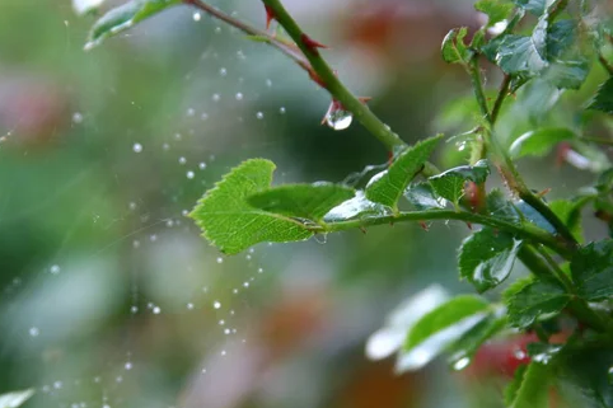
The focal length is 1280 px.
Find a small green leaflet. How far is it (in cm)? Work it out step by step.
Pixel: (241, 215)
Endpoints: (200, 200), (312, 233)
Apparent span = √((312 − 200)² + (233 − 200)²) = 117 px
Real span ≈ 2.5 cm
Distance from the camera = focal length × real span ÷ apparent span = 1280 × 2.5 ÷ 117 = 27.4 cm
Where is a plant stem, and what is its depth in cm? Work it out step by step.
Pixel: (454, 215)
Endpoints: (314, 228), (571, 251)
Apparent span = √((571 − 314)² + (251 − 228)²) = 258 px
Real span ≈ 5.9 cm
Distance from the camera = focal length × real span ÷ apparent span = 1280 × 5.9 ÷ 258 = 29.3 cm
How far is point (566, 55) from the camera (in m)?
0.288
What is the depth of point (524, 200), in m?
0.298
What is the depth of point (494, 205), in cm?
30.3
